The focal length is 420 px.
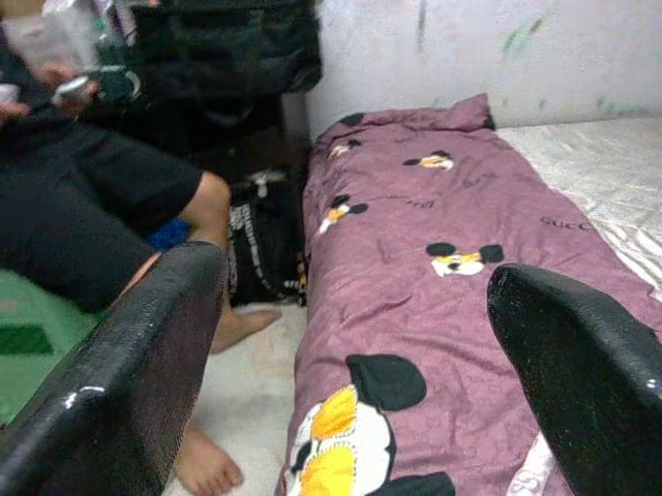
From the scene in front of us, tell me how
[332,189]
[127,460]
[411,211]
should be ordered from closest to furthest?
[127,460] → [411,211] → [332,189]

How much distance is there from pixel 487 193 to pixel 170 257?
92.7 centimetres

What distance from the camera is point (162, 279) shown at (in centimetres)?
7.7

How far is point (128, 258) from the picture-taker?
69.3cm

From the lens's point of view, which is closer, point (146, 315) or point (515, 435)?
point (146, 315)

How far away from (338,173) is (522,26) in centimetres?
77.0

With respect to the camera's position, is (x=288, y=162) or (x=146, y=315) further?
(x=288, y=162)

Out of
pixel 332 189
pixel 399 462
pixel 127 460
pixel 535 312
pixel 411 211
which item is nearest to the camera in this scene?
pixel 127 460

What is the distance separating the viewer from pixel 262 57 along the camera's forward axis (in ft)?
3.280

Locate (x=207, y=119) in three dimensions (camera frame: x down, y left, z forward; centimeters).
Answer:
(-33.4, 32.7, 109.0)

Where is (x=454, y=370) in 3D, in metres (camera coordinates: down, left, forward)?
(0.151, -0.149, 0.520)

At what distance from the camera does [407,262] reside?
74.4 centimetres

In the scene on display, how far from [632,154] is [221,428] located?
4.127 feet

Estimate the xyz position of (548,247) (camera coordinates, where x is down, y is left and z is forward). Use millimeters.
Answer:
(-1, -369, 723)

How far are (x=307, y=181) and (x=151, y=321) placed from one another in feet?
4.095

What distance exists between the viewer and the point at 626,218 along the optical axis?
0.837 metres

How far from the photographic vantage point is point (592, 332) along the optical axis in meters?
0.065

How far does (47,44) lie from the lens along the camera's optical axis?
1.208 metres

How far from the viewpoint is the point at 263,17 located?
96.3 cm

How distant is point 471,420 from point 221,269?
1.443 ft

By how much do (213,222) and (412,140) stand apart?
645mm

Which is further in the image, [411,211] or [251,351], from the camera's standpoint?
[251,351]

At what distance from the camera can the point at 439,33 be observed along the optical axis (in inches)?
52.25
